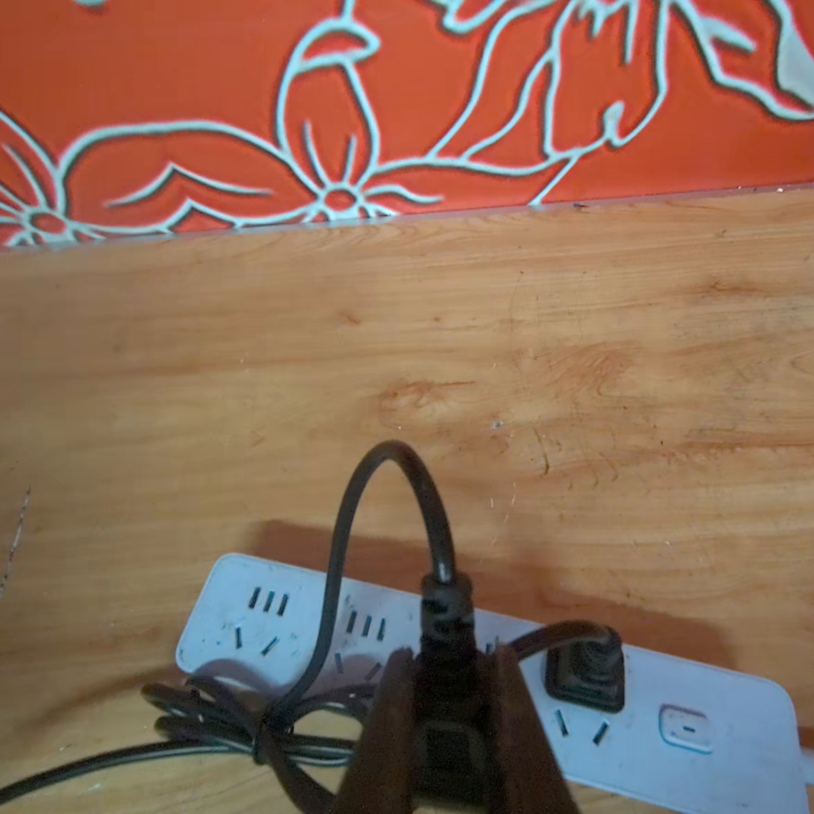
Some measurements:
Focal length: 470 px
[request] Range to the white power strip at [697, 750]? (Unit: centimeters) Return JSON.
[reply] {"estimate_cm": 16.3}
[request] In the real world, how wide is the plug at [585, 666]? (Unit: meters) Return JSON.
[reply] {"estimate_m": 0.028}
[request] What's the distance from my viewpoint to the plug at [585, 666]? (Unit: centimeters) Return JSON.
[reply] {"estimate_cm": 16.5}
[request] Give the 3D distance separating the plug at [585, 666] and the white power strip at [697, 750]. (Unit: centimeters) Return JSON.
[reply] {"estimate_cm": 4.7}
